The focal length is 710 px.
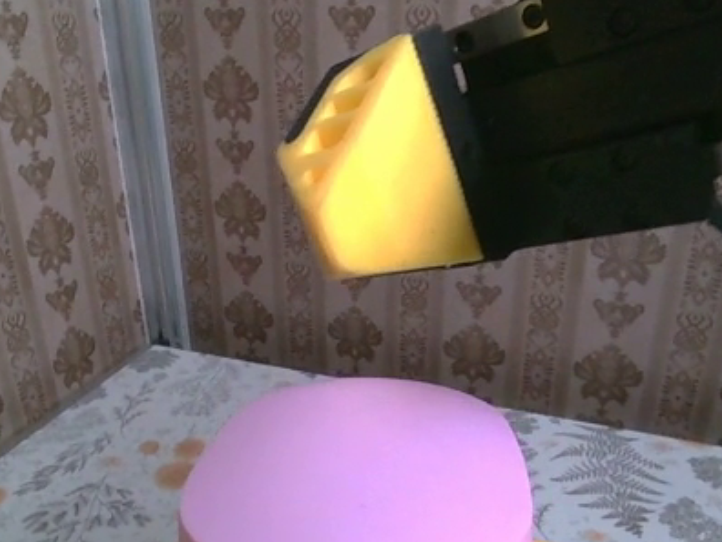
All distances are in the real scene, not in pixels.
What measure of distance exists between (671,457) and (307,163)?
1.979 ft

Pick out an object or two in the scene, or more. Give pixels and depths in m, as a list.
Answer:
- case (361,530): 0.068 m

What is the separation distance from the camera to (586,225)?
18.6 centimetres

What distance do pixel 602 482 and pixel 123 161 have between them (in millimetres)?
618

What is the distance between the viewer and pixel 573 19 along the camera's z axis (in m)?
0.169

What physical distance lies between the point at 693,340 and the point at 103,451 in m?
0.579

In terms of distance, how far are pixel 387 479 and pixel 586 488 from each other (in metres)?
0.581

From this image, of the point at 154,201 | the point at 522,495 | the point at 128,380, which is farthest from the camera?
the point at 154,201

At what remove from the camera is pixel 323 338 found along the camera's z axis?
85.3cm

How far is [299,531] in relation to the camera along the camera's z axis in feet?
0.221

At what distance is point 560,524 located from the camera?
0.558 metres

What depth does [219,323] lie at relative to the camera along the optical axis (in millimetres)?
904

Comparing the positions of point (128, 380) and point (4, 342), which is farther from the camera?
point (128, 380)

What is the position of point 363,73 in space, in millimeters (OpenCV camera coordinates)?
(1, -46, 170)

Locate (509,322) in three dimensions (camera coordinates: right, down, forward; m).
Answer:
(0.158, 0.055, 0.759)

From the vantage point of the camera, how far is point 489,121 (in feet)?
0.628

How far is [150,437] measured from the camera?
0.674 metres

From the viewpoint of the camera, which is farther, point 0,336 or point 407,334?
point 407,334
